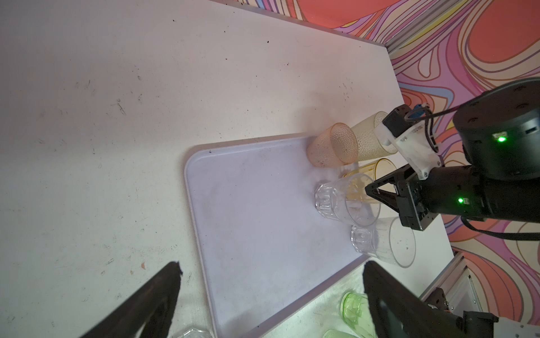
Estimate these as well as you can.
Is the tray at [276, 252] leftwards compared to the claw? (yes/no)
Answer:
No
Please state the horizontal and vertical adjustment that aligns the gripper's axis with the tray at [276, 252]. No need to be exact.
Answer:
1 cm right; 18 cm down
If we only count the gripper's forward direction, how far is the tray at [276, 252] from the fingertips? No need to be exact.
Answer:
16 cm
